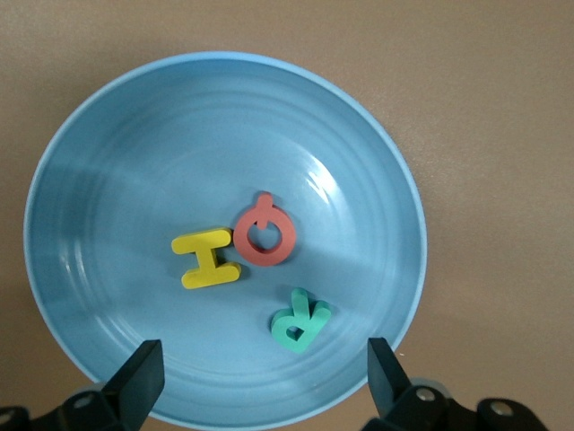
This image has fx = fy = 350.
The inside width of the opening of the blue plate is 189 millimeters.
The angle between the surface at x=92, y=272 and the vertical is 67 degrees.
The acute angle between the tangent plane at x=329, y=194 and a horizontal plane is 5 degrees.
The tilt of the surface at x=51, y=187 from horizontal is 47 degrees.
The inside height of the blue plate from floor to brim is 23 millimeters.
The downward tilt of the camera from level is 77 degrees.
